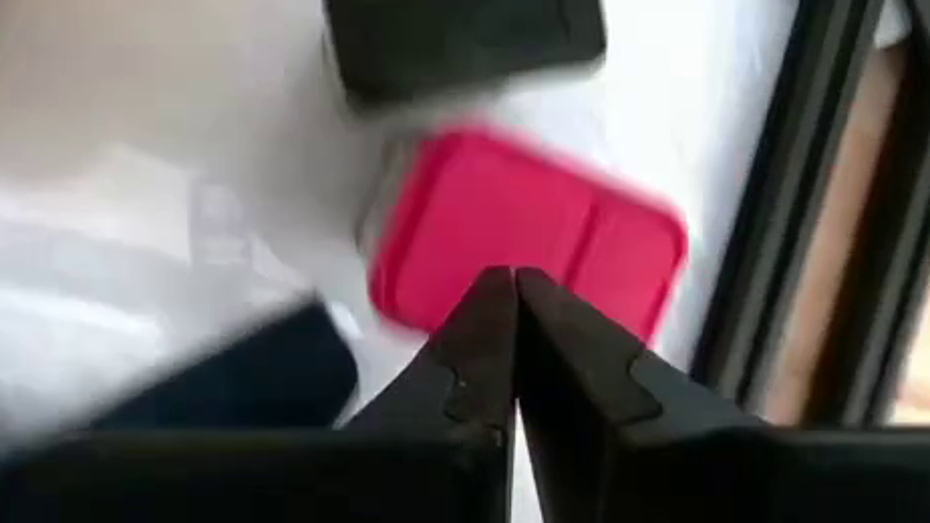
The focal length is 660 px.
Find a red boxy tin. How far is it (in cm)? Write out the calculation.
Pixel: (526, 232)
Edge pixels: (394, 207), (665, 310)
Span in pixels = sqrt((665 - 394)^2 + (310 - 207)^2) = 290 px
Physical span: about 6.7 cm
Distance from the camera = focal length * physical span / span in pixels = 660 * 6.7 / 290 = 15.2 cm
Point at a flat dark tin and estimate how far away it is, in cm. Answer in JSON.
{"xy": [463, 11], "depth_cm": 13.7}
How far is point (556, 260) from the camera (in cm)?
14.5
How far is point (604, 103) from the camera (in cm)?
23.6
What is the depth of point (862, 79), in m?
0.255
